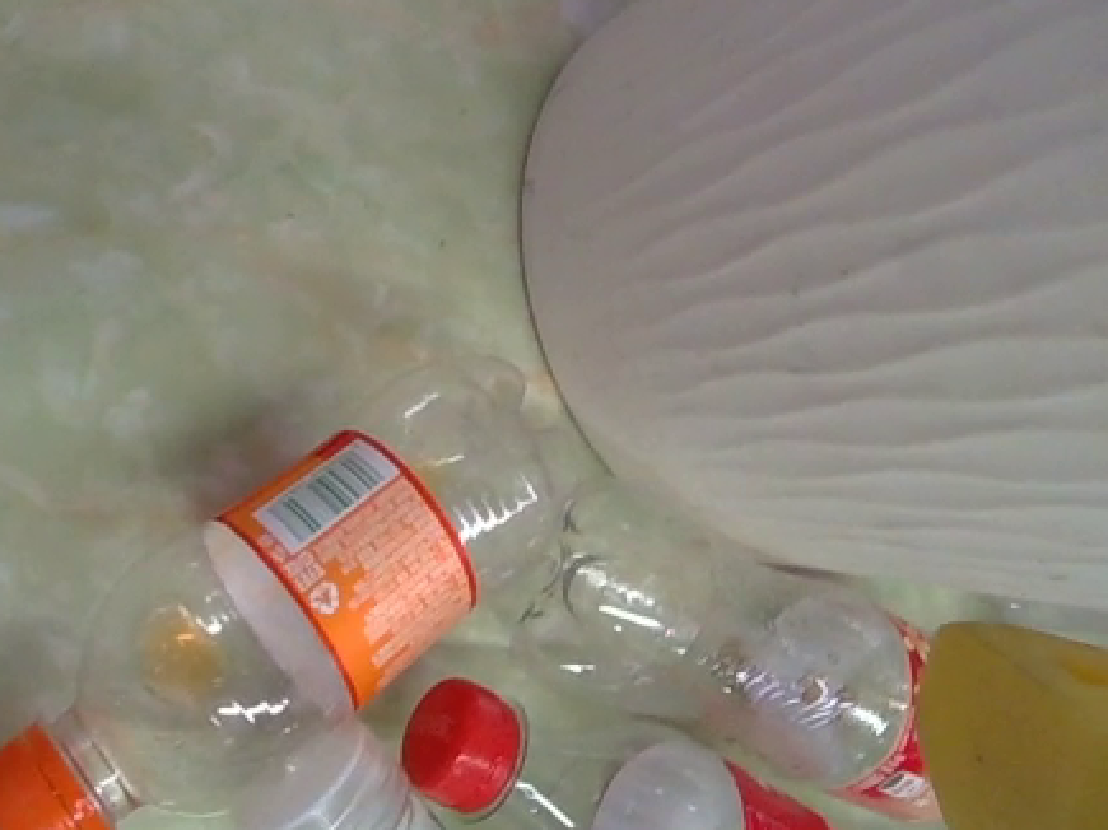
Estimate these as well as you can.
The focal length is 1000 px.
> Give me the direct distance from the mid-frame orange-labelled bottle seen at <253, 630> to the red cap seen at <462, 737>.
6.5 centimetres
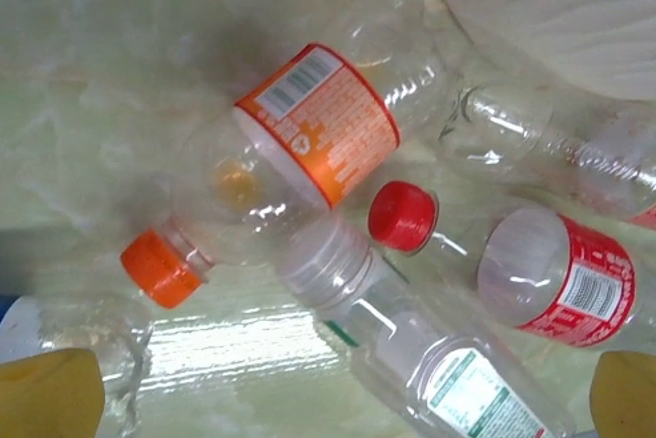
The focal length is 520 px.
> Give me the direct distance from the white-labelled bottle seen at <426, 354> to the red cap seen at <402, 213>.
6.3 centimetres
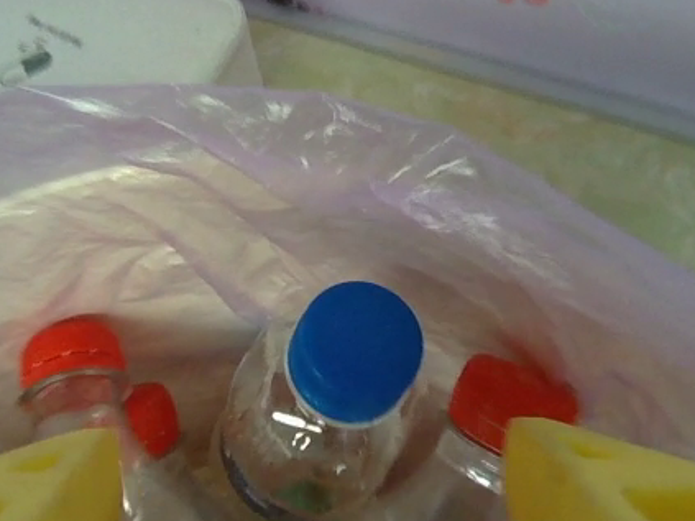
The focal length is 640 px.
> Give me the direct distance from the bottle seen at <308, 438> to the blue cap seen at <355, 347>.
3.9 centimetres
